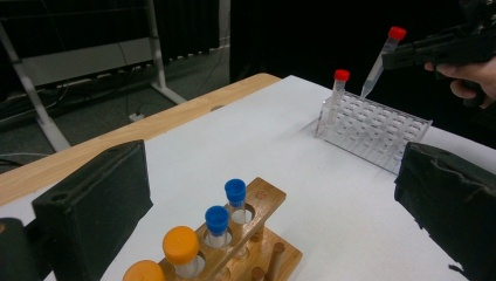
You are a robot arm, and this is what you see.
> To drag the orange-capped tube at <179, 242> away from the red cap at <397, 33>, should I pull it rightward in the picture?
no
> As the camera sees it, on which side, left or right, is the orange-capped tube free to be touched without a sideways swipe also catching the red cap at <397, 33>?
left
> If an ultrasonic sensor beside the lens pinged both, which echo would return first: the orange-capped tube or the red cap at <397, 33>?
the orange-capped tube
> Moving the orange-capped tube and the red cap at <397, 33> only sideways so that one eclipses the other as seen from the camera, which does the eclipsing, the red cap at <397, 33> or the orange-capped tube?
the orange-capped tube
